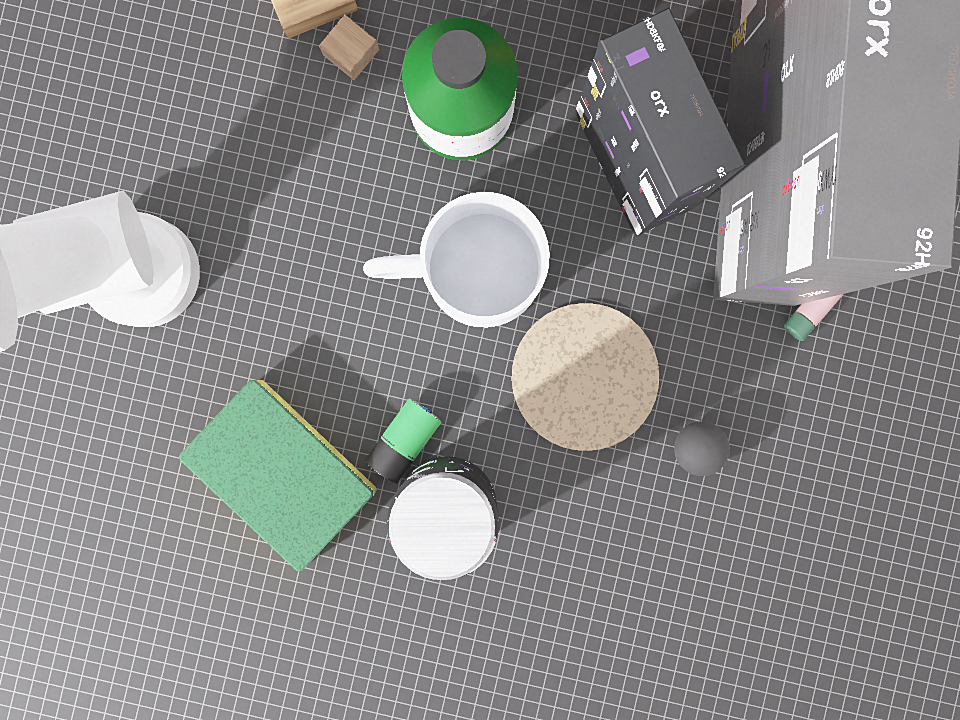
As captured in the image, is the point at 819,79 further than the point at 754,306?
No

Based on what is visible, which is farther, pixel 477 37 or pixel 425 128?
pixel 425 128

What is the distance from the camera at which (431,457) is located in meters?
0.87

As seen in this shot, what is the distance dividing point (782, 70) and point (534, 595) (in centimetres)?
36.9

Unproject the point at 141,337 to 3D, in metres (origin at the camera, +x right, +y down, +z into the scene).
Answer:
(-0.222, -0.015, 0.870)

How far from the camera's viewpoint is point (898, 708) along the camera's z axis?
866 mm

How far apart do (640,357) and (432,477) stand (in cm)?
19.7

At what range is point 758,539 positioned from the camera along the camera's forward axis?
86.8 centimetres

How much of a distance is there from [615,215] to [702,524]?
21.0 cm

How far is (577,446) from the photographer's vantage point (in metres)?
0.86

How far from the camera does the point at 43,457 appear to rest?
2.850 ft

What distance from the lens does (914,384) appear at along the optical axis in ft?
2.85

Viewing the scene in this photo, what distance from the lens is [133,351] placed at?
2.854 ft

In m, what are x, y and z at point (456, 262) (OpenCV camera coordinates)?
(-0.015, -0.064, 0.867)

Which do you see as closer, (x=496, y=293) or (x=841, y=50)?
(x=841, y=50)

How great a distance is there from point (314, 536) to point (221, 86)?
301mm

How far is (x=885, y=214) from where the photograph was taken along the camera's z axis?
1.898 ft
